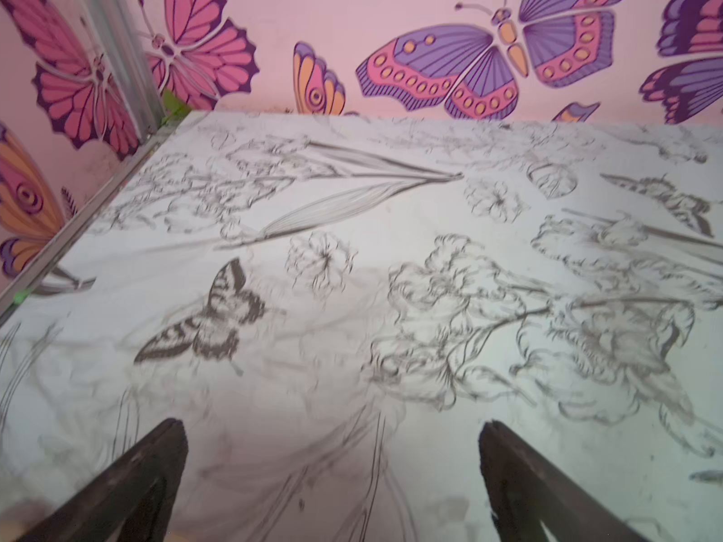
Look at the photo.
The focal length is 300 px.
Compute the depth of the spot at (107, 213) in camera coordinates. -> About 25.6cm from the camera.
By what amount is the spot at (190, 231) deeper than the spot at (396, 520)? -> by 11.0cm
Would you say the spot at (196, 229) lies more than 47cm from where the camera is? -> nope
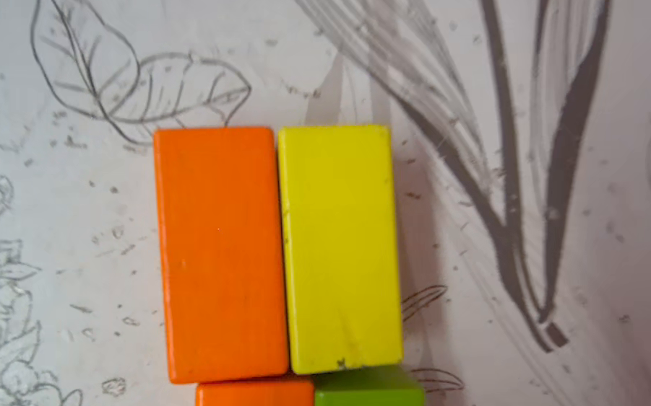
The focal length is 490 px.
Compute the depth of the spot at (299, 262) in camera coordinates. -> About 12.5cm from the camera.
Would you say the spot at (500, 16) lies more than 40cm from where the camera is? -> nope
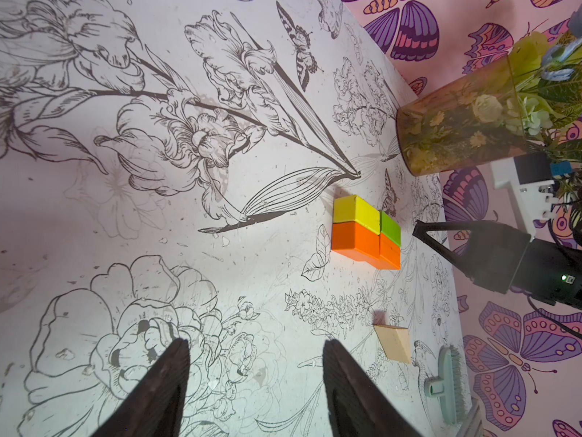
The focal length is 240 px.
Compute the depth of the spot at (546, 18) in camera coordinates. -> About 55.1cm from the camera.
Would you say the spot at (494, 232) lies more than 10cm from where the camera is? -> yep
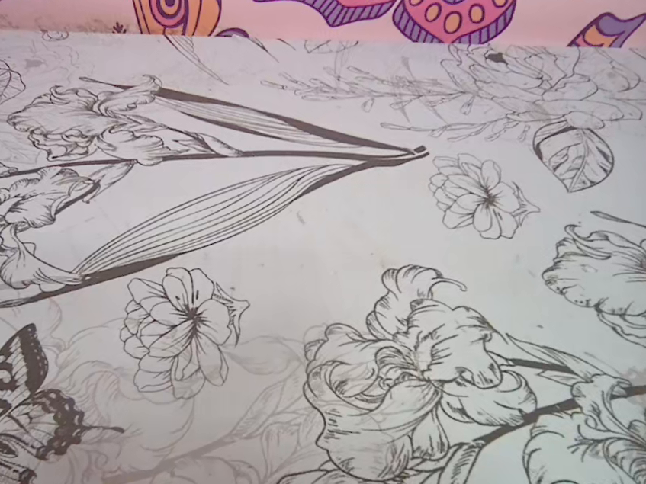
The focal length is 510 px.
Compute the depth of the spot at (593, 197) in camera coordinates. -> About 31.4cm from the camera.
Would you say the spot at (226, 300) lies more than 10cm from where the camera is? -> yep
